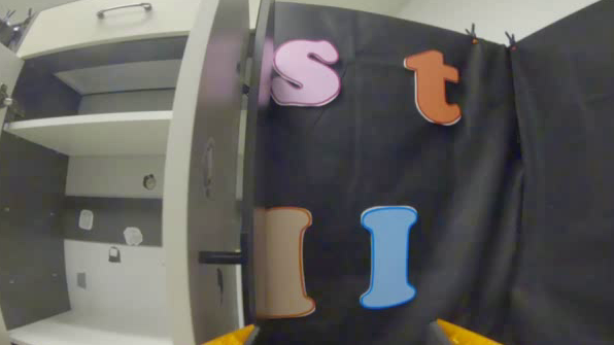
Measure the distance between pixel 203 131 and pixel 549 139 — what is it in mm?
985

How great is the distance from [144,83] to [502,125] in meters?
1.02

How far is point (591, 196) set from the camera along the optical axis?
0.63 metres

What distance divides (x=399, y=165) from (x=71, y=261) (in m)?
0.90

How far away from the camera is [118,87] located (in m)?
0.68

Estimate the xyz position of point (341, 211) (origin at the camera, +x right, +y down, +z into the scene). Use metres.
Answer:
(0.086, 0.112, 0.819)

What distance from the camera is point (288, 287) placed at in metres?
0.78

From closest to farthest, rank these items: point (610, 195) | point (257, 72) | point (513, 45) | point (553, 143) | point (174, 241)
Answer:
point (174, 241) → point (257, 72) → point (610, 195) → point (553, 143) → point (513, 45)

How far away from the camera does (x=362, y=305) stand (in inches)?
31.51

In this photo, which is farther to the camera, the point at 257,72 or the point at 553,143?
the point at 553,143

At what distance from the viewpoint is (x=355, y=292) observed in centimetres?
80.2

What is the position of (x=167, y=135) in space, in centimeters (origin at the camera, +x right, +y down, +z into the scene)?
(-25.1, -7.7, 55.3)

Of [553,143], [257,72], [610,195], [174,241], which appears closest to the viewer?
[174,241]

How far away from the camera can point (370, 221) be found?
823 mm

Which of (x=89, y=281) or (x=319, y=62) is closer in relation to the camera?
(x=89, y=281)

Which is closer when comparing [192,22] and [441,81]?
[192,22]

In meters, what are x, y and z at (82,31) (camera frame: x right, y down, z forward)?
(-0.422, -0.301, 0.456)

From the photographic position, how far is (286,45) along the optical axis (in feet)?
2.83

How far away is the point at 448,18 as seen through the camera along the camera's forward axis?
1518mm

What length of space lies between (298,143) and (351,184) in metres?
0.18

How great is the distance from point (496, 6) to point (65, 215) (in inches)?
71.12

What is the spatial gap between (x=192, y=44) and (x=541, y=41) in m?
1.14

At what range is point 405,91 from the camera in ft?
2.93
